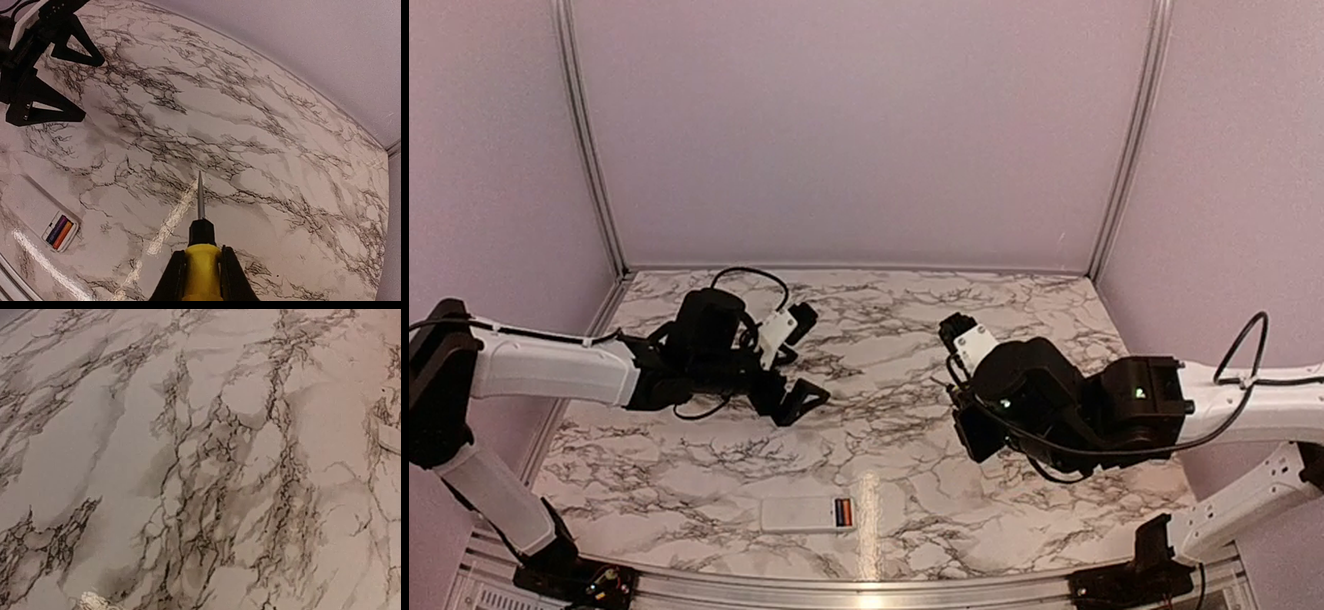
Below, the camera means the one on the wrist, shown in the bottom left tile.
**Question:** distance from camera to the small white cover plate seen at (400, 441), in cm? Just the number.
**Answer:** 30.3

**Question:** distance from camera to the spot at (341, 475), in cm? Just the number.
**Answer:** 27.6

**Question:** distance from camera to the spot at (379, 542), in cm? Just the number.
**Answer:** 23.8

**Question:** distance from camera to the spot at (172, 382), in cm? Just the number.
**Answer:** 34.1

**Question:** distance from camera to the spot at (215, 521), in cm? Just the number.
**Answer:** 24.7

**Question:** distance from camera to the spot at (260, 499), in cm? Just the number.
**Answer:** 26.0

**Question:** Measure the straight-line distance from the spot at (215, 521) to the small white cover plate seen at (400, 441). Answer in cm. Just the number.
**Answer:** 20.2

